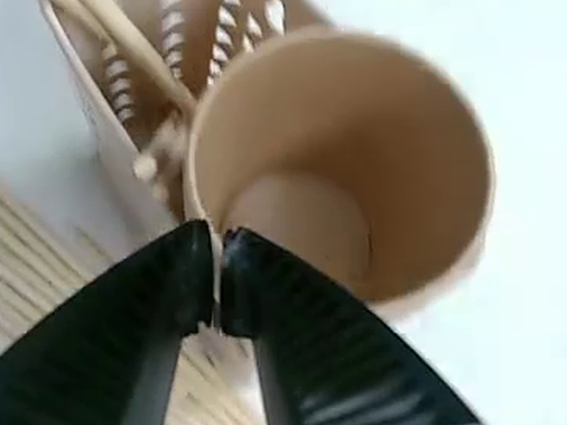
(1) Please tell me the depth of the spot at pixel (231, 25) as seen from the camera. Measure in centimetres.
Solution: 26.9 centimetres.
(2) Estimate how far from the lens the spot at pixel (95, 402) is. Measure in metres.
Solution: 0.092 metres.
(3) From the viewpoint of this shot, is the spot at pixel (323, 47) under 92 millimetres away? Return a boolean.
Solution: False
